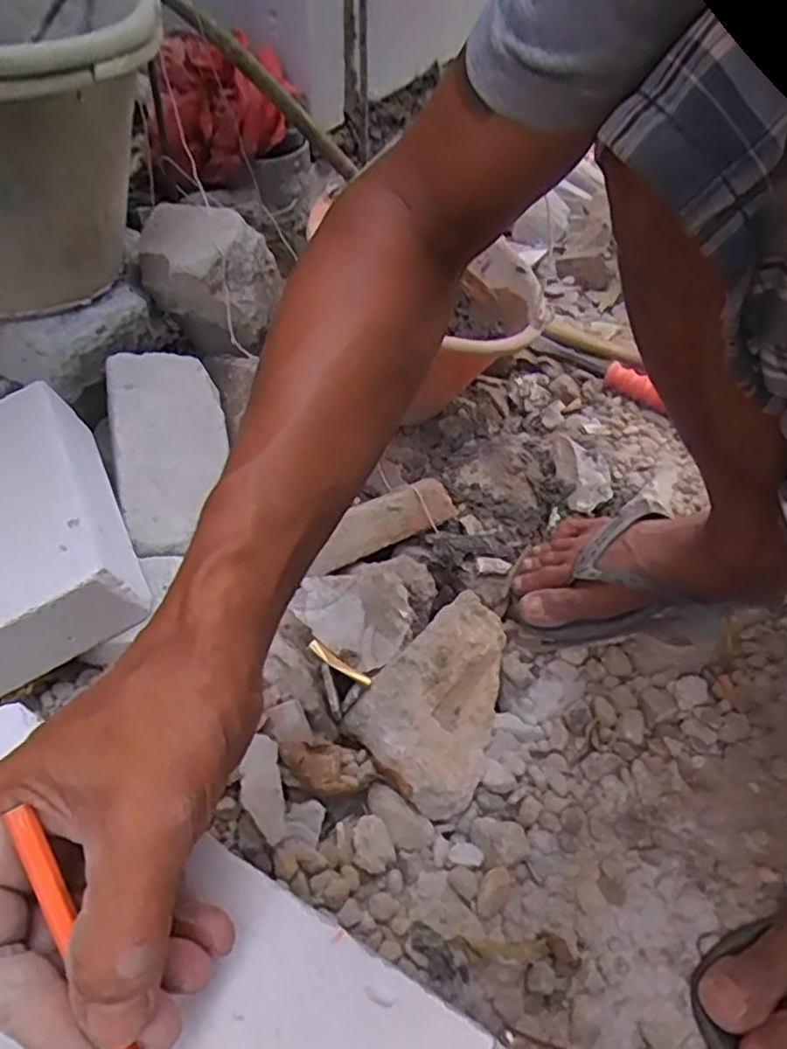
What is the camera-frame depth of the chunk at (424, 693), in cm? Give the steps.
Opposite edges: (373, 761), (504, 630)
True span parallel to the image plane ≈ 14.5 cm
Apparent span = √((504 - 373)² + (761 - 630)²) = 185 px
Focal length ≈ 700 px
Distance from the camera = focal length · true span / apparent span = 700 · 14.5 / 185 = 54.9 cm
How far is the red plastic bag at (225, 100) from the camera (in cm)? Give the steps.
Opposite edges: (187, 30), (188, 183)
True span parallel to the image plane ≈ 18.3 cm
Apparent span = √((188 - 187)² + (183 - 30)²) = 153 px
Distance from the camera = focal length · true span / apparent span = 700 · 18.3 / 153 = 83.7 cm
